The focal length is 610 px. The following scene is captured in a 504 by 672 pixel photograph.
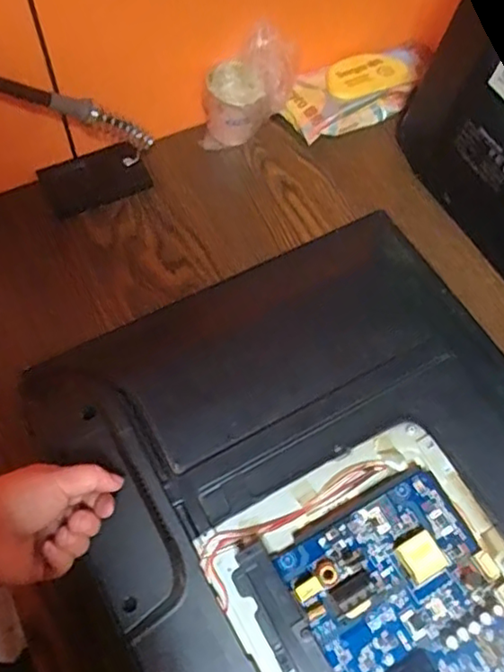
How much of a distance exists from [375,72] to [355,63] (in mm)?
24

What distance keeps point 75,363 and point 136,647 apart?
0.233 meters

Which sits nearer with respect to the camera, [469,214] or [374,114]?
[469,214]

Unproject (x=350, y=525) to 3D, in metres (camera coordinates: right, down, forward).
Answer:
(0.076, 0.146, 0.468)

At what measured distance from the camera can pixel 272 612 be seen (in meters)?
0.427

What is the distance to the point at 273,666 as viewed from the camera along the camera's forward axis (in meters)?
0.436

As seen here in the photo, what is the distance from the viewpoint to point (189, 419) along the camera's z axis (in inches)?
19.87

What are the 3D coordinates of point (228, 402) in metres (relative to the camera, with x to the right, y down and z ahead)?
(-0.020, 0.056, 0.513)

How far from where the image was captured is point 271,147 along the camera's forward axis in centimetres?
65.0

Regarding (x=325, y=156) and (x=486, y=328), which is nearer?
(x=486, y=328)

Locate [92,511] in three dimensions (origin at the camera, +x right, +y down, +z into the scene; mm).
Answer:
(-109, 119, 412)

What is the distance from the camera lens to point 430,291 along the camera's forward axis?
586 mm

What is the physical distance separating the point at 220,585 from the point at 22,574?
0.143 meters

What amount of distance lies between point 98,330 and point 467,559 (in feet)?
1.224

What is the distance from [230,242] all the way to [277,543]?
11.40 inches

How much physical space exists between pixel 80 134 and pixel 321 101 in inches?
10.14

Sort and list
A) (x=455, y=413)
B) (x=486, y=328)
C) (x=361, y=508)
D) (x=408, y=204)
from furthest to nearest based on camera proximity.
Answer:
(x=408, y=204)
(x=486, y=328)
(x=455, y=413)
(x=361, y=508)

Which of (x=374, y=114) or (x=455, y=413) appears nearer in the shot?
(x=455, y=413)

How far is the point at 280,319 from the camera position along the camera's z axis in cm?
55.2

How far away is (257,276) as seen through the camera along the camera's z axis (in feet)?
1.916

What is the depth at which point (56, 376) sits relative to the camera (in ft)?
1.718

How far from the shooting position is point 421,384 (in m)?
0.528

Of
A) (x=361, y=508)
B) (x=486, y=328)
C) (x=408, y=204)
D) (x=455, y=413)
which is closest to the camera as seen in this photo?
(x=361, y=508)
